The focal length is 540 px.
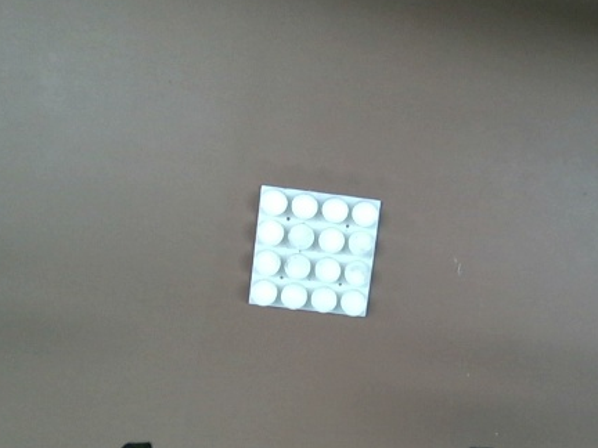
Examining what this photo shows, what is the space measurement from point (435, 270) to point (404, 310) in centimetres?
5.6

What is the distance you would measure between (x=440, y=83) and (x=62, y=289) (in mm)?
459

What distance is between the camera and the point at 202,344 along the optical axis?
23.16 inches

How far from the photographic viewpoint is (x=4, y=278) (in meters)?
0.593

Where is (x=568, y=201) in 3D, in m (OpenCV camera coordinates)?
(0.298, -0.026, 0.570)

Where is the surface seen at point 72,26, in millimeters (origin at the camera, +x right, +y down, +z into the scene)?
(-228, -199, 581)

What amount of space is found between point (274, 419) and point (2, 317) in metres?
0.312

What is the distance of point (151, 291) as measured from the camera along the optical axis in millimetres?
588

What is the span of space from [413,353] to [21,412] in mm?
434

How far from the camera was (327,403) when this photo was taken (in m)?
0.586

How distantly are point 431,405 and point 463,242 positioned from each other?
188 mm

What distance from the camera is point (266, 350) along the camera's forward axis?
0.586 m

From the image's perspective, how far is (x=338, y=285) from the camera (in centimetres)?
58.0

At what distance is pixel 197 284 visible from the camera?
58.6cm

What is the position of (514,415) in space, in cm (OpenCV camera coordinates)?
(24.7, 22.0, 57.9)

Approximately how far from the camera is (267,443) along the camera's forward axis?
0.590 metres

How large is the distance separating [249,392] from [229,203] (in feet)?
0.682

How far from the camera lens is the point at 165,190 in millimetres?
584
